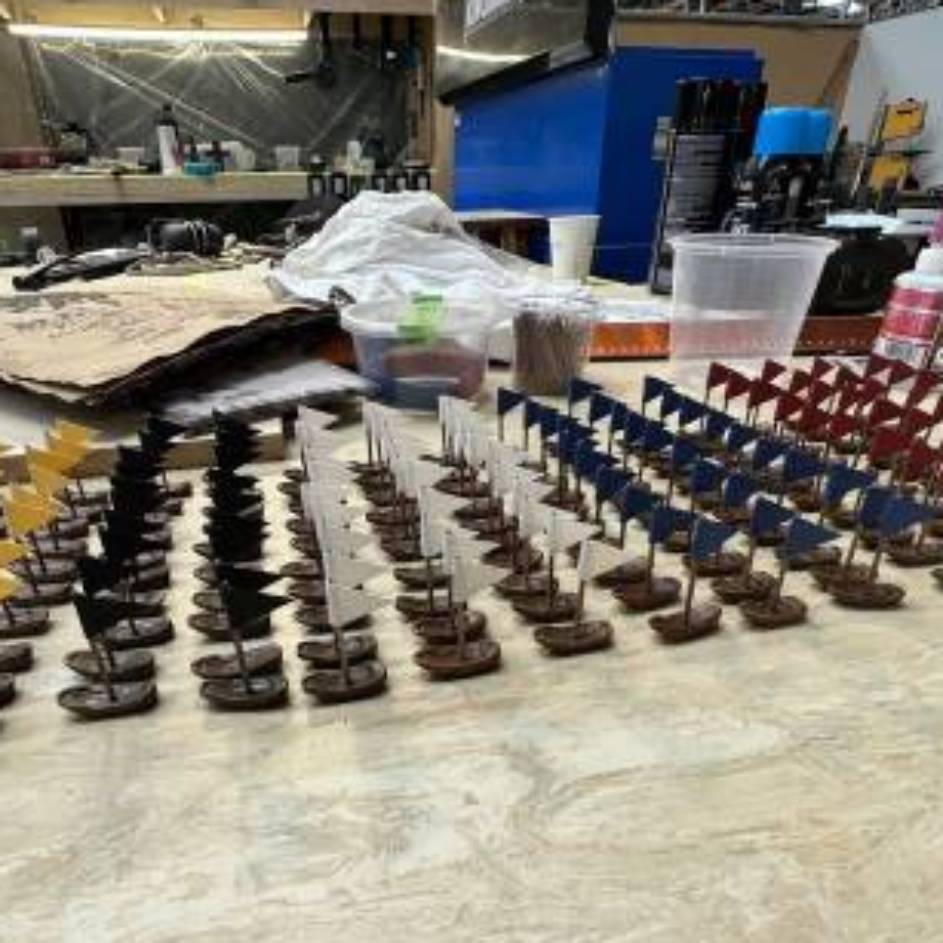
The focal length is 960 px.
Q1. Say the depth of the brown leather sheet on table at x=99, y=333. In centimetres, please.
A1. 97.5 centimetres from the camera.

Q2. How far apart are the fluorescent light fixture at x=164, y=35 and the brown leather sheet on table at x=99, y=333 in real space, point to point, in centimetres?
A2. Straight line: 267.5 centimetres.

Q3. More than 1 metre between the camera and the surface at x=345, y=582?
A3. no

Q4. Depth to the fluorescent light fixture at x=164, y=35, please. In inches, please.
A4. It's roughly 124.3 inches from the lens.

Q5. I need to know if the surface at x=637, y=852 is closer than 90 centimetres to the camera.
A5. yes

